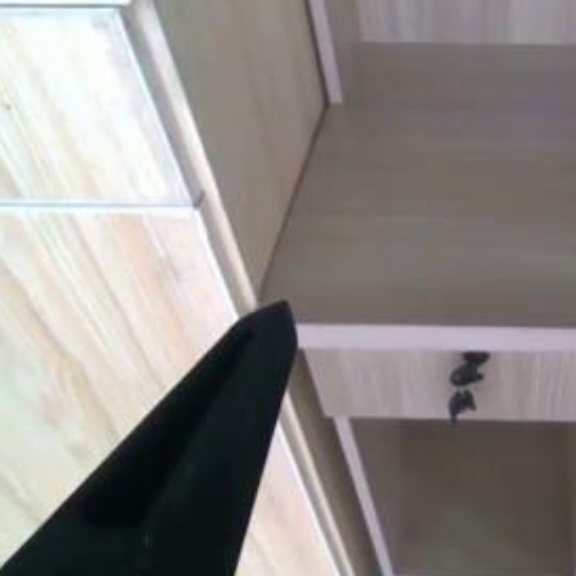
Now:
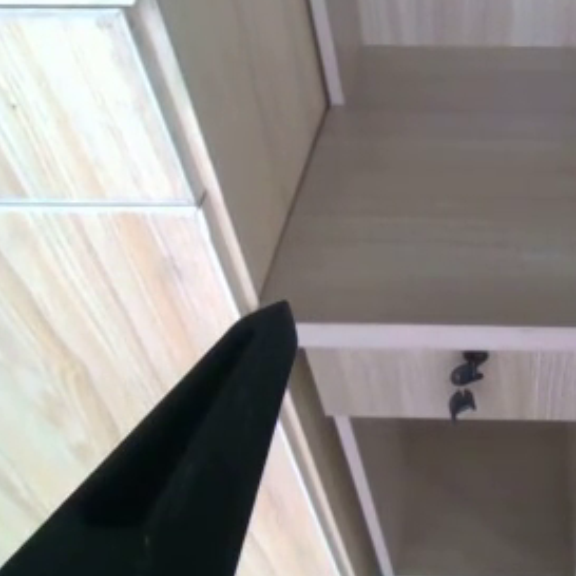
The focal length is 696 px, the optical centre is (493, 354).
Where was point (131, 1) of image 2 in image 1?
[127, 0]
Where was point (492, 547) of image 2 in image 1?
[492, 547]
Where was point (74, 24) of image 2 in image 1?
[70, 23]
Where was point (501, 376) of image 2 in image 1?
[501, 377]
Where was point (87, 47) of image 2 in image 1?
[82, 47]
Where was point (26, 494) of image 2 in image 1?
[24, 495]
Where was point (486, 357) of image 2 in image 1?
[486, 358]
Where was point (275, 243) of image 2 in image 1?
[273, 244]
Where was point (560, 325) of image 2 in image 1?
[560, 327]
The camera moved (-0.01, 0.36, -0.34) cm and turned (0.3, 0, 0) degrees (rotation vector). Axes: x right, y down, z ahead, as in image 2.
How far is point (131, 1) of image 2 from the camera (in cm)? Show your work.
In image 1: (127, 0)
Lens distortion: small
Corrected for the turn = (127, 0) rotated by (-0.3, 0, 0) degrees = (128, 5)
Disparity in y = 5 − 1 = 4 px, too small to triangulate
Depth ≈ 36.9 cm
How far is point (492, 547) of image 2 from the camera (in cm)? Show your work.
In image 1: (492, 547)
Lens distortion: small
Corrected for the turn = (492, 547) rotated by (-0.3, 0, 0) degrees = (492, 551)
Disparity in y = 551 − 547 = 4 px, too small to triangulate
Depth ≈ 101.2 cm
